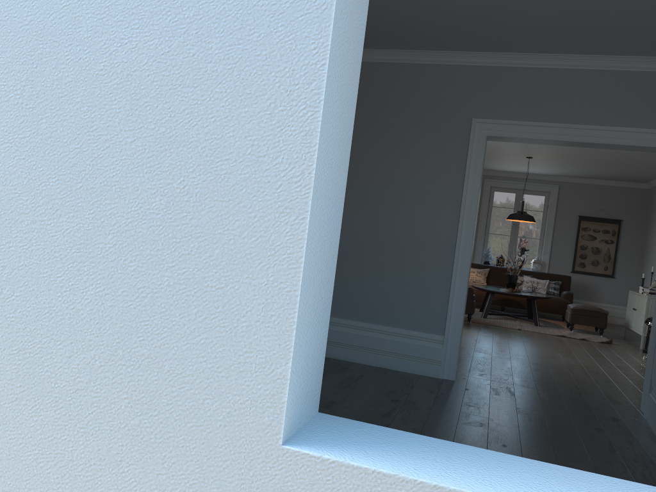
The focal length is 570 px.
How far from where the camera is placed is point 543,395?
183 inches

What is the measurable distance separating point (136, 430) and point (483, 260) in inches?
438

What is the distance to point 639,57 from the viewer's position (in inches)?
172

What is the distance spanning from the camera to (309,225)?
933 mm

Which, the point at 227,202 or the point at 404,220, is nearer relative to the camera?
the point at 227,202

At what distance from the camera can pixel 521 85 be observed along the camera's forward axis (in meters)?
4.67

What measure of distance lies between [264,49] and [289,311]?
44 cm

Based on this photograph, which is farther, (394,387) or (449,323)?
(449,323)

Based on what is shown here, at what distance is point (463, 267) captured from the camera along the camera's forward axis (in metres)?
4.76

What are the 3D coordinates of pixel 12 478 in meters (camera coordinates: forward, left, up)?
(1.09, 0.61, -0.45)

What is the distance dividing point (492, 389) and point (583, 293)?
749 centimetres

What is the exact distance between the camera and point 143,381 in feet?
3.32

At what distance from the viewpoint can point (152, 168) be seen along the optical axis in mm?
1012

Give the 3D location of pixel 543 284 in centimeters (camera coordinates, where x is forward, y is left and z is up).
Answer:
(1050, -398, -78)

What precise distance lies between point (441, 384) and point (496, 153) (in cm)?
587

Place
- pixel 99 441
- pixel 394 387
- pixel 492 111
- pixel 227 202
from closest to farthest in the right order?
1. pixel 227 202
2. pixel 99 441
3. pixel 394 387
4. pixel 492 111

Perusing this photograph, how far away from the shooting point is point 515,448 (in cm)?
331

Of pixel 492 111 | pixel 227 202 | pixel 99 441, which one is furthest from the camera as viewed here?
pixel 492 111

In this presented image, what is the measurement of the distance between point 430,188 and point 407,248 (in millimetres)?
551

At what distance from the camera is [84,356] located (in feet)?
3.44

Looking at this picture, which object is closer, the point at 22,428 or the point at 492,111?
the point at 22,428

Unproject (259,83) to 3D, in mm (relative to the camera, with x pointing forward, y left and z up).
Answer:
(956, 115, 267)

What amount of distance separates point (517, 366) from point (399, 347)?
1.55 metres
